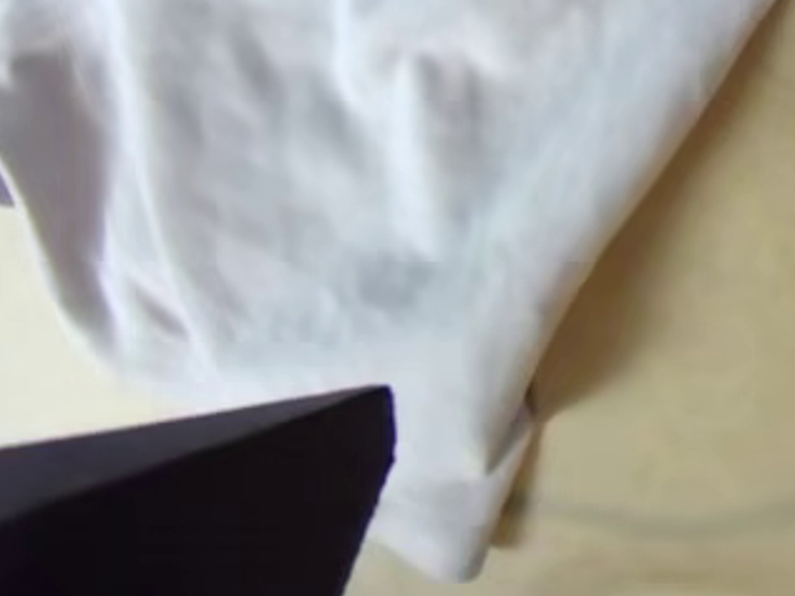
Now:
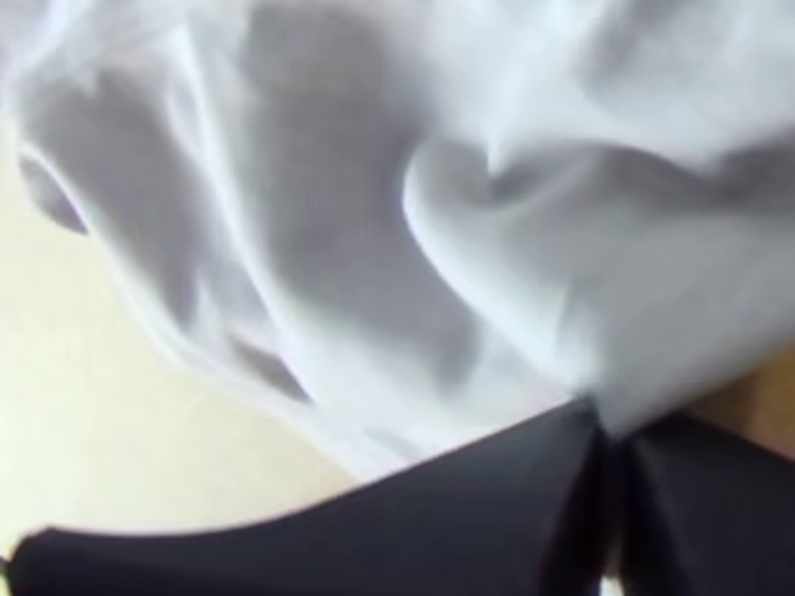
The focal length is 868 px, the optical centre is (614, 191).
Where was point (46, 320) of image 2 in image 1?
[15, 331]
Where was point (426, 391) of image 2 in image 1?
[284, 275]
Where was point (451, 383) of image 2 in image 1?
[302, 263]
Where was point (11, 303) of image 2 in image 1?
out of view
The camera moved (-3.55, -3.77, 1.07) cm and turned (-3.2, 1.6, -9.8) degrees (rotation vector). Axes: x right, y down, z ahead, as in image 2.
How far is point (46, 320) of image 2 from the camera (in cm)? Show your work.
Same point in image 1: (15, 331)
Lens distortion: too large to triangulate
Depth: about 20.5 cm
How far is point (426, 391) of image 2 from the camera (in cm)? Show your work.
Same point in image 1: (284, 275)
Lens distortion: too large to triangulate
Depth: about 14.2 cm
